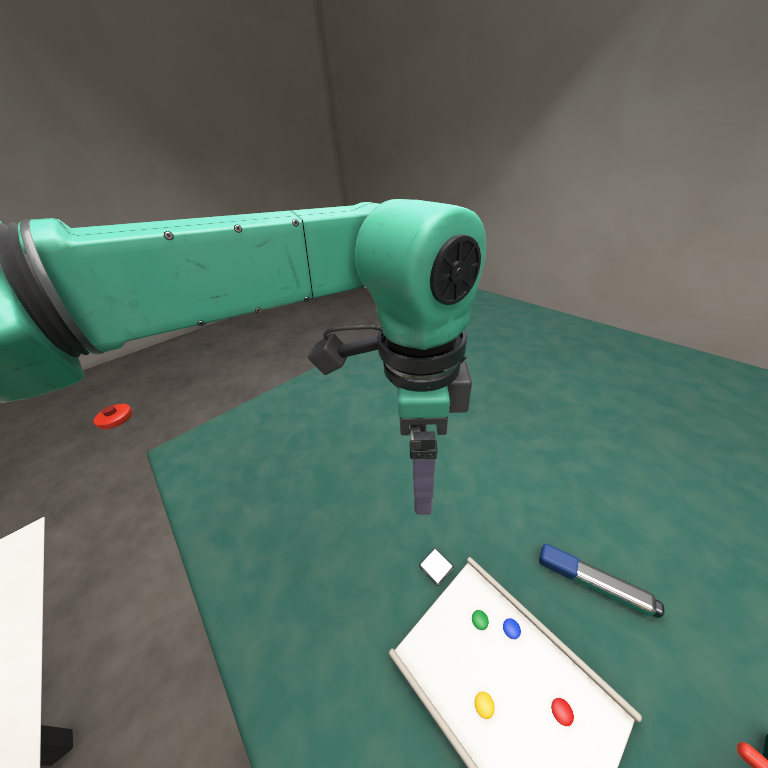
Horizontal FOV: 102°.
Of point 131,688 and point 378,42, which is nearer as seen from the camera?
point 131,688

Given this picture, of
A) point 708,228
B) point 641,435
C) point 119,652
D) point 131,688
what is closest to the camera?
point 641,435

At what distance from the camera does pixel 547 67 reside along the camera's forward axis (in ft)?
5.291

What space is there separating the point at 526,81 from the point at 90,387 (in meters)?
3.414

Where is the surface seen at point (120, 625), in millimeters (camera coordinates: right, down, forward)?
(-920, 844, 1086)

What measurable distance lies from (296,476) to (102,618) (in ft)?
3.781

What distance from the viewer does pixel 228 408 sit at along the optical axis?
1961 millimetres

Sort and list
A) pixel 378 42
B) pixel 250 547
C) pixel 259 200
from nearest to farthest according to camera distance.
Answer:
1. pixel 250 547
2. pixel 378 42
3. pixel 259 200

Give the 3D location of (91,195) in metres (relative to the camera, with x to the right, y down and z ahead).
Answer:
(-1.974, -1.272, 2.098)

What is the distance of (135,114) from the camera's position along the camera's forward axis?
2.073 metres

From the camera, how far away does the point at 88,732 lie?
887 mm

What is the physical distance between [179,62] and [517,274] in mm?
2729

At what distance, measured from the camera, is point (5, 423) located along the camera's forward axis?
2012 mm

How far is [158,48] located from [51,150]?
0.948m

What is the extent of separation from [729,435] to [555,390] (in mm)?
320

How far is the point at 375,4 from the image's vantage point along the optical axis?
211.9 centimetres

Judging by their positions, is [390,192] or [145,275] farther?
[390,192]

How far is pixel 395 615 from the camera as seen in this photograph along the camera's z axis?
43.4 cm

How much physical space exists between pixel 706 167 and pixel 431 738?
7.152ft

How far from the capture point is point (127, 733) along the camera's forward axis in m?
0.880

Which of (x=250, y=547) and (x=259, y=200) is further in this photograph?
(x=259, y=200)

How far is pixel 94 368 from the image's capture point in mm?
2471

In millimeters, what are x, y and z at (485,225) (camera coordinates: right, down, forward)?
(735, -1148, 2252)
